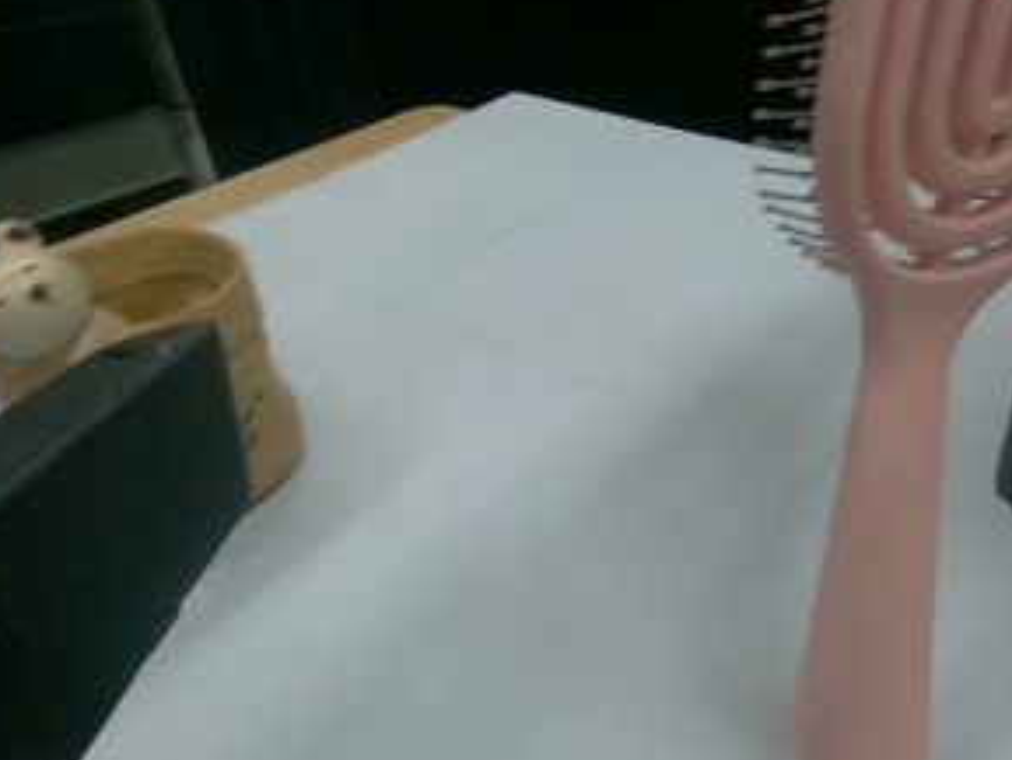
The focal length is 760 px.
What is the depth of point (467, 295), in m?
0.362
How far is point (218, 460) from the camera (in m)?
0.080
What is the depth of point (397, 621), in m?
0.218
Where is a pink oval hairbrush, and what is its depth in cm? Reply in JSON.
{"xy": [1010, 82], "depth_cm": 12.1}
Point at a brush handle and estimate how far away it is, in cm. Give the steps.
Pixel: (859, 719)
Edges: (822, 554), (934, 562)
Size in the image = √((934 − 822)² + (562 − 554)²) = 112 px
Actual size ≈ 2.2 cm
Distance = focal length × actual size ÷ size in the image = 760 × 2.2 ÷ 112 = 14.9 cm
